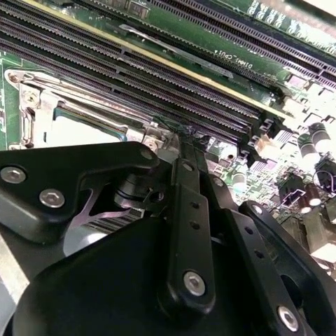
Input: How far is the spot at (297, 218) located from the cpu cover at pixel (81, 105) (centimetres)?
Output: 15.2 cm.
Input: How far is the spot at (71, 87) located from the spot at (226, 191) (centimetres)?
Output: 9.4 cm.
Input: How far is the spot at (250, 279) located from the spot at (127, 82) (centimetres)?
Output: 10.3 cm.
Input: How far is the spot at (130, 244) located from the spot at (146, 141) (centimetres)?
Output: 8.8 cm.
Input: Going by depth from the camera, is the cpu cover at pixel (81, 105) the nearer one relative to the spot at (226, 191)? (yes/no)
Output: No.
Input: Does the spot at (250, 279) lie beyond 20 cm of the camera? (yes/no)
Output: No.
